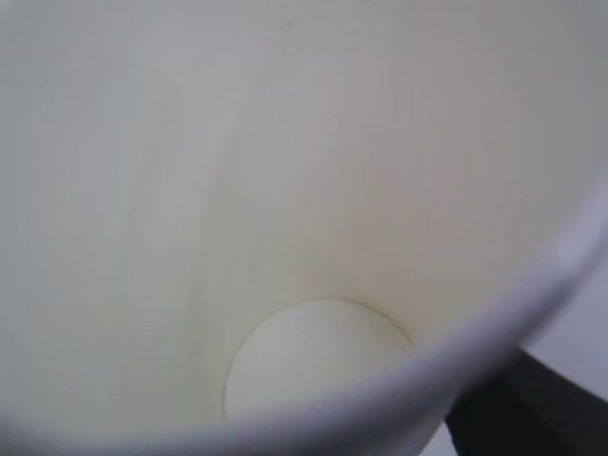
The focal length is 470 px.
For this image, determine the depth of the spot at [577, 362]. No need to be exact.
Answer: I'd say 24 centimetres.
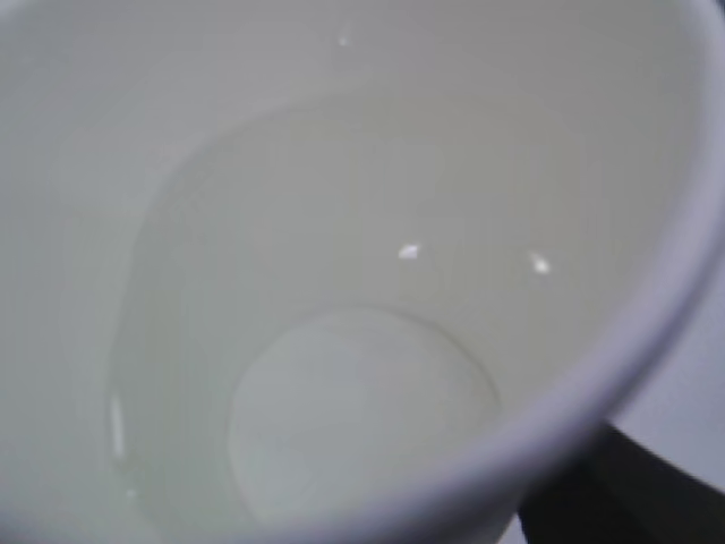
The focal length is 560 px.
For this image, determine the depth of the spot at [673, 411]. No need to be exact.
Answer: I'd say 27 centimetres.
